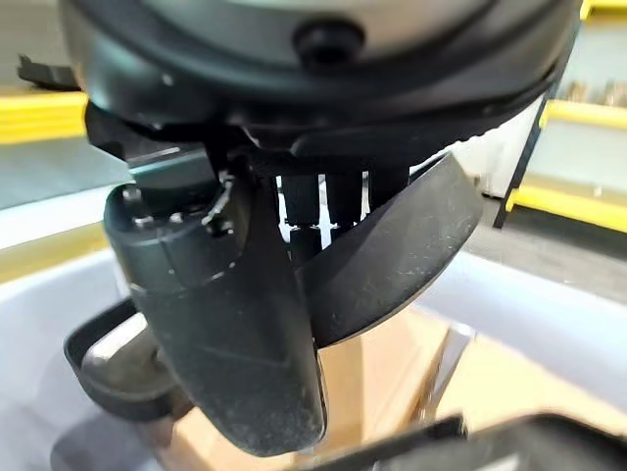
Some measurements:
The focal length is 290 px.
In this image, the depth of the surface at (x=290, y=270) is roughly 7.7 centimeters.
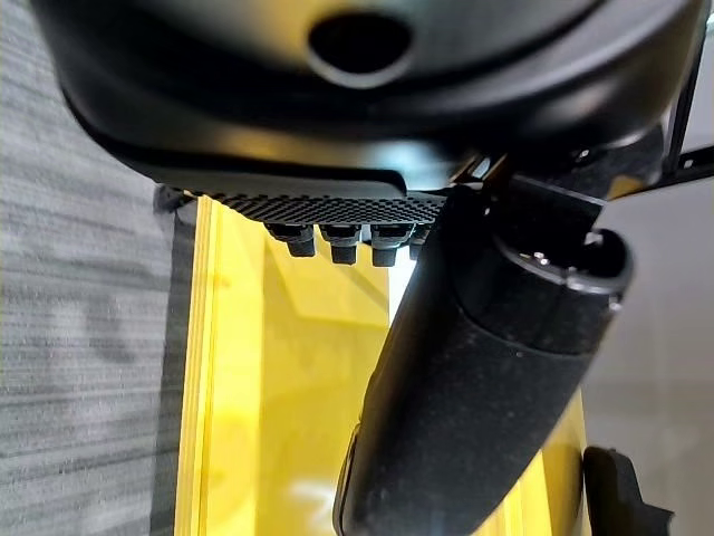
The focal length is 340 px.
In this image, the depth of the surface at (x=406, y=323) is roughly 7.5 centimeters.
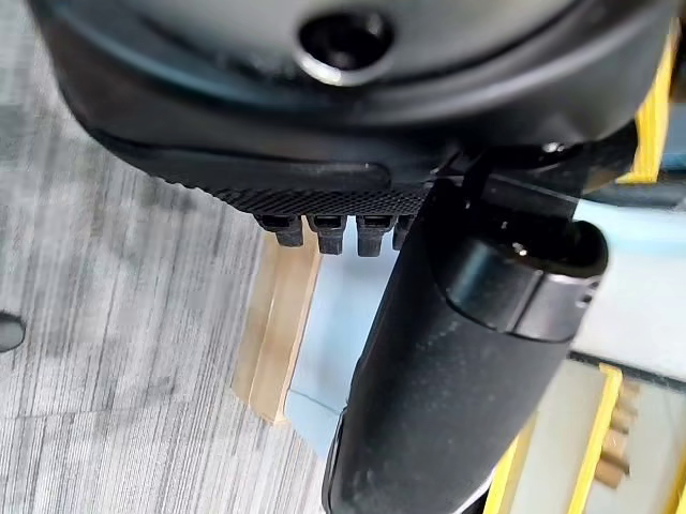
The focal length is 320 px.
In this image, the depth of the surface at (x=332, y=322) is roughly 58.7 centimeters.
